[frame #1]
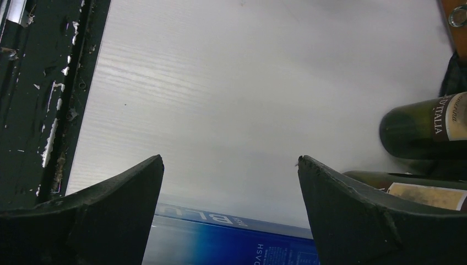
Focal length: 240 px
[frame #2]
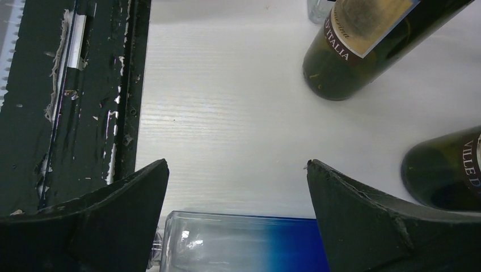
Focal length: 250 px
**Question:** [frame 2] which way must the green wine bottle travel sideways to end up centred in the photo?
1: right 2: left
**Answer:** 2

